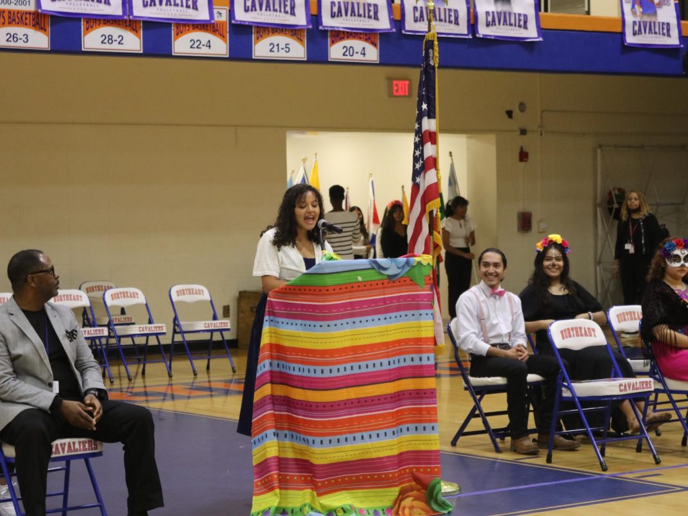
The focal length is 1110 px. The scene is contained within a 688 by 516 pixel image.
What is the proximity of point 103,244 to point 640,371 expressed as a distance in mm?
6556

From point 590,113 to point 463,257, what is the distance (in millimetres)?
3115

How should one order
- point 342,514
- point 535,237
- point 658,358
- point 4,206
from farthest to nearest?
1. point 535,237
2. point 4,206
3. point 658,358
4. point 342,514

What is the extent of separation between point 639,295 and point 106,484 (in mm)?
8383

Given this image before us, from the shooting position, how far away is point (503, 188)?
46.9 feet

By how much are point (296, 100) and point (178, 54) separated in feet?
11.2

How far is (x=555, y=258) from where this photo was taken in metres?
7.17

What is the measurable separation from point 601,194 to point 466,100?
241cm

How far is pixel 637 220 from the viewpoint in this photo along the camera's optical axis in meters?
12.4

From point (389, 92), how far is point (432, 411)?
351 inches

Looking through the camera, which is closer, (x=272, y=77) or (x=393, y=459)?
(x=393, y=459)

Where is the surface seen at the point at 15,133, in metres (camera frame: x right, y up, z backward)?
(-3.40, 1.29, -11.51)

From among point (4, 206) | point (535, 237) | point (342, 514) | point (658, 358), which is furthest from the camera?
point (535, 237)

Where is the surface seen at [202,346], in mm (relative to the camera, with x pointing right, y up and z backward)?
(-1603, -994, -12565)

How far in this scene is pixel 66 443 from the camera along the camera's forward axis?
4608 millimetres

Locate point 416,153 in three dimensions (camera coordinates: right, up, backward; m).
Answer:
(0.38, 0.54, -5.78)

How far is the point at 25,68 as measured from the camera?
1156cm

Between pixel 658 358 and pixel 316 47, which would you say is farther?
pixel 316 47

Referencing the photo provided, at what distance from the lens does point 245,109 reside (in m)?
12.6

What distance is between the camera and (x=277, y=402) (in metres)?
4.94

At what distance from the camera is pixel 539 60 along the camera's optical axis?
36.8 feet

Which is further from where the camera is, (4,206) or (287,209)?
(4,206)

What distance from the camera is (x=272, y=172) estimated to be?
12798 millimetres
